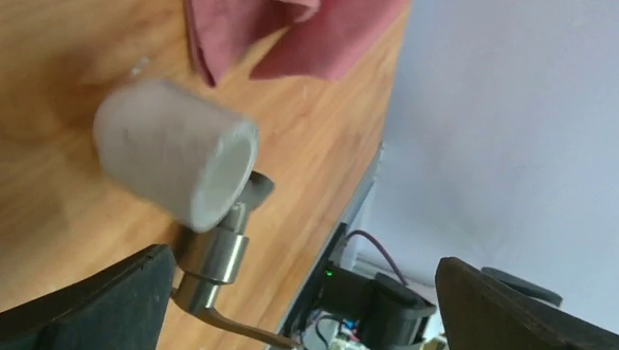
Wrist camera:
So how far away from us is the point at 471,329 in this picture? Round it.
roughly 11 cm

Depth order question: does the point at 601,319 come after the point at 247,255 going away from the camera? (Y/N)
Y

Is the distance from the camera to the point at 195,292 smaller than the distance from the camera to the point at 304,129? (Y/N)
Y

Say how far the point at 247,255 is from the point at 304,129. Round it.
roughly 10 cm

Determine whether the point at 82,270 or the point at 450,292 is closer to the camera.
the point at 450,292

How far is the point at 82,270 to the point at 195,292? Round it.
roughly 6 cm

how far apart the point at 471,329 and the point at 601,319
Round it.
roughly 89 cm

